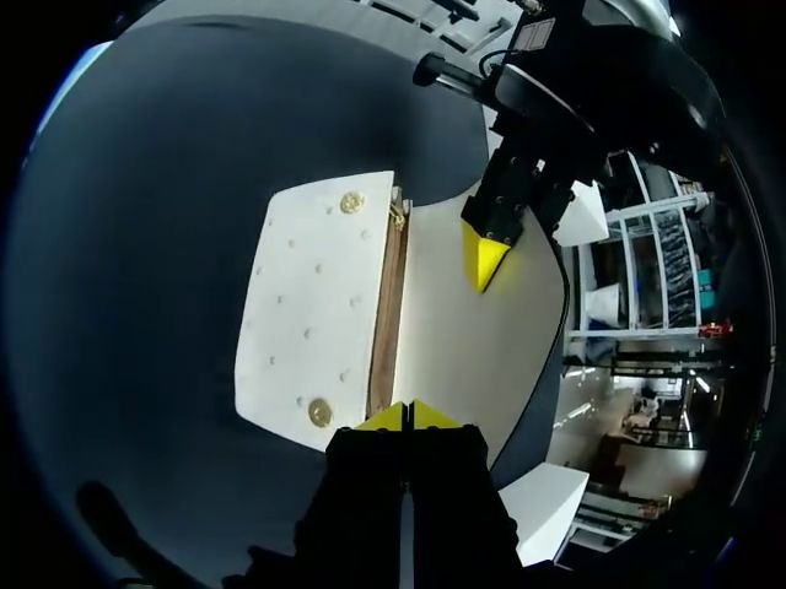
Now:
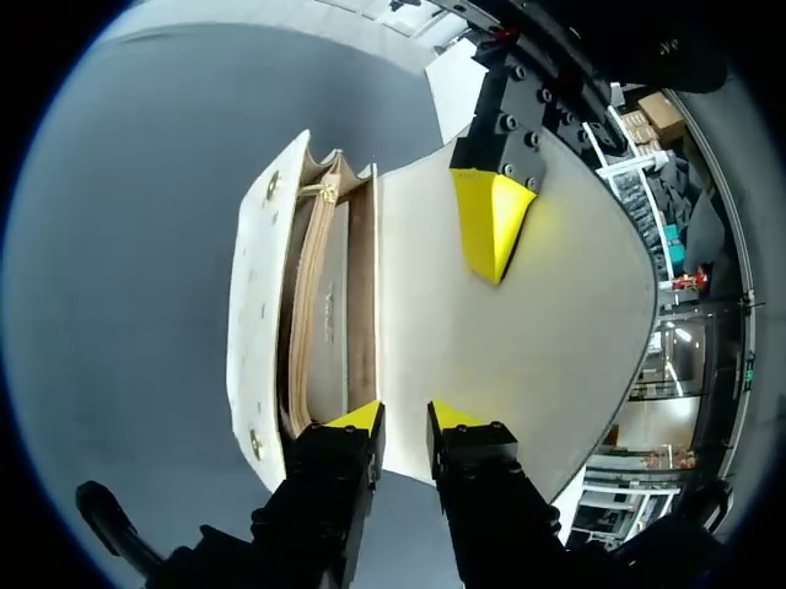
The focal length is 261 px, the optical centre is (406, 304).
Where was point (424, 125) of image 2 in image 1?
[469, 147]
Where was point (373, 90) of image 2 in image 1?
[424, 107]
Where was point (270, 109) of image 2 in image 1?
[326, 117]
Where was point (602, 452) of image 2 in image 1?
[601, 492]
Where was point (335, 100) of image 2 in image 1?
[387, 114]
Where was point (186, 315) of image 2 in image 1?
[229, 292]
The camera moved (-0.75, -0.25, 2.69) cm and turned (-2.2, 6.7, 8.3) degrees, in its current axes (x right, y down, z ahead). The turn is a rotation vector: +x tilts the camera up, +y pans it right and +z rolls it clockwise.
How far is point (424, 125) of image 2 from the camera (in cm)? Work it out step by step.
Match in image 1: (469, 147)
Lens distortion: too large to triangulate
Depth ~ 39.9 cm
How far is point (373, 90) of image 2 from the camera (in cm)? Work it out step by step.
Match in image 1: (424, 107)
Lens distortion: too large to triangulate
Depth ~ 33.4 cm
